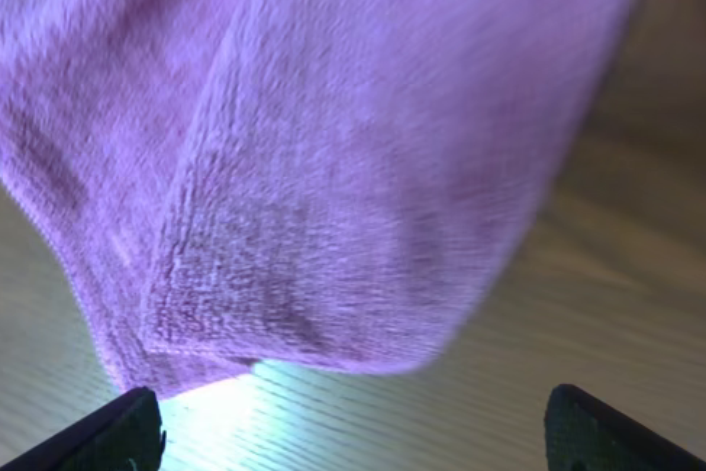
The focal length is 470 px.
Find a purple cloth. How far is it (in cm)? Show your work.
Position in the image: (279, 152)
Endpoints: (12, 194), (542, 194)
Size in pixels = 542 − 12 = 530 px
True size ≈ 23.0 cm
Depth = focal length × true size / size in pixels = 470 × 23.0 / 530 = 20.4 cm
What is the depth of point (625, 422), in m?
0.076
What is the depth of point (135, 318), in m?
0.210
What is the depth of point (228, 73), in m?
0.193
